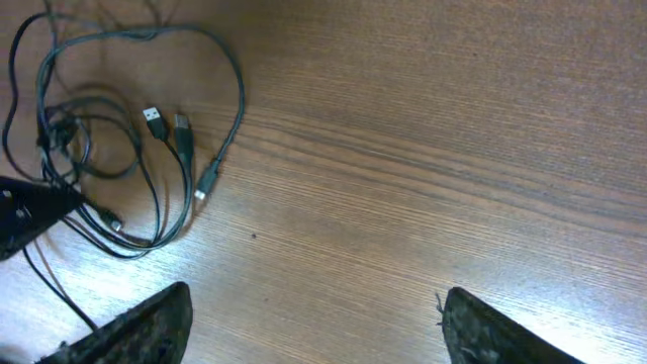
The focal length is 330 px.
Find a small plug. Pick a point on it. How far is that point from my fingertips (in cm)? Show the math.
Where the fingertips would meet: pixel (319, 301), depth ≈ 9.5 cm
Small plug: pixel (156, 122), depth ≈ 30.5 cm
Ahead = object depth − fingertip depth = 30.5 − 9.5 = 21.0 cm
Right of the fingertips ≈ -15.3 cm
Down from the fingertips ≈ -8.9 cm
Total distance = √(ahead² + right² + down²) = √(21.0² + (-15.3)² + (-8.9)²) = 27.5 cm
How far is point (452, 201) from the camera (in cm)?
24.7
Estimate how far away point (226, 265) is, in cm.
30.3
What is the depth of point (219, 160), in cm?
29.4
